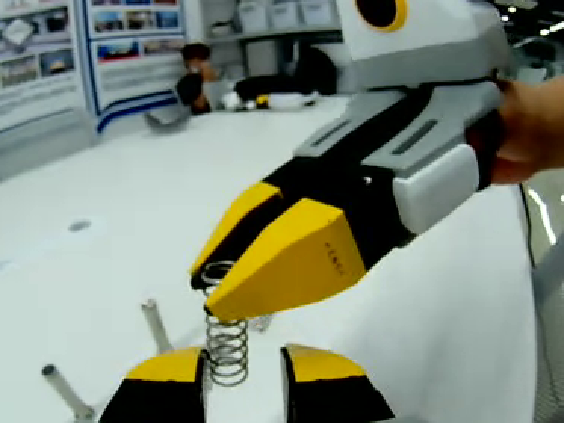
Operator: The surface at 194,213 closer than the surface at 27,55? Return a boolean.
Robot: true
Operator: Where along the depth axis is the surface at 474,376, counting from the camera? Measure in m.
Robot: 0.19 m
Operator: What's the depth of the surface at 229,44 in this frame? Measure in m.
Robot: 2.98 m
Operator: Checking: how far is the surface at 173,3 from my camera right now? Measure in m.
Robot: 2.20 m
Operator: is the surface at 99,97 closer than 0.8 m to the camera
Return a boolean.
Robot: false
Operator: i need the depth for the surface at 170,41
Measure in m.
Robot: 2.30 m
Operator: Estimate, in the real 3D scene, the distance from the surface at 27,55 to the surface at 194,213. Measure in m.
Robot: 1.97 m
